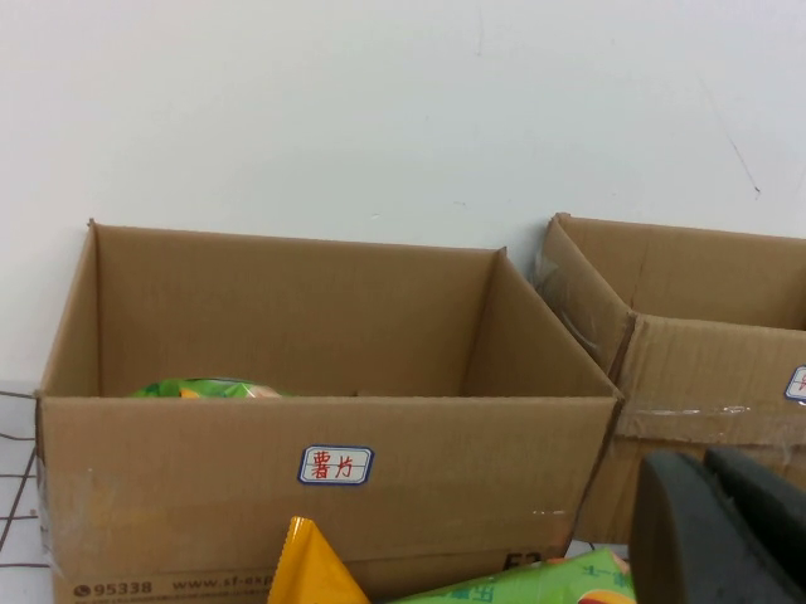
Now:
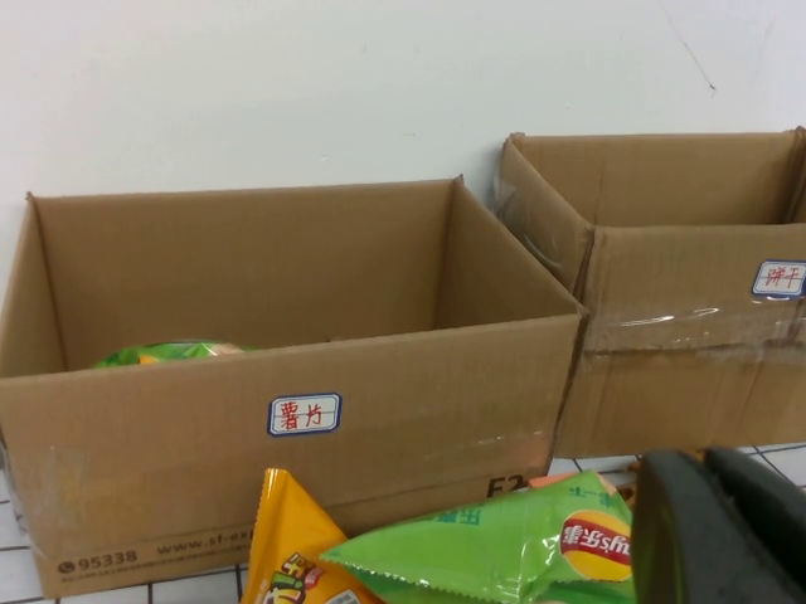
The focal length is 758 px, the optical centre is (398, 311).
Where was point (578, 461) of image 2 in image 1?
[595, 544]
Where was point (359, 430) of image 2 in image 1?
[386, 488]
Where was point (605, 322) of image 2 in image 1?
[637, 409]
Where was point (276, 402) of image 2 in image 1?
[310, 449]
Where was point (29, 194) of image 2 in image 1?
[91, 220]
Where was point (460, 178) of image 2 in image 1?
[503, 249]
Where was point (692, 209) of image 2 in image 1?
[727, 305]
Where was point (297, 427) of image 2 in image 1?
[327, 477]
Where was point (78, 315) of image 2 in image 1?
[120, 341]
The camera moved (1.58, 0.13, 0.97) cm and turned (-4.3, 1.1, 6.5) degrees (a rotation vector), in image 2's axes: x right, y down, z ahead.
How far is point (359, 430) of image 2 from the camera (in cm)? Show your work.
In image 1: (386, 488)
Lens distortion: small
Corrected for the turn = (386, 488) rotated by (4.3, -1.1, -6.5) degrees = (388, 430)
Disparity in x = 388 - 359 = 29 px
Pixels from centre = 388 - 398 = -10 px
Depth = (focal length × move right - pixels from centre × move ahead) / disparity = (758 × 1.58 - (-10) × 0.97) / 29 = (1197.64 - (-9.7)) / 29 = 1207.34 / 29 = 41.6 cm
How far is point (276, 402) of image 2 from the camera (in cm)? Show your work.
In image 1: (310, 449)
Lens distortion: small
Corrected for the turn = (310, 449) rotated by (4.3, -1.1, -6.5) degrees = (309, 401)
Disparity in x = 309 - 276 = 33 px
Pixels from centre = 309 - 398 = -89 px
Depth = (focal length × move right - pixels from centre × move ahead) / disparity = (758 × 1.58 - (-89) × 0.97) / 33 = (1197.64 - (-86.33)) / 33 = 1283.97 / 33 = 38.9 cm
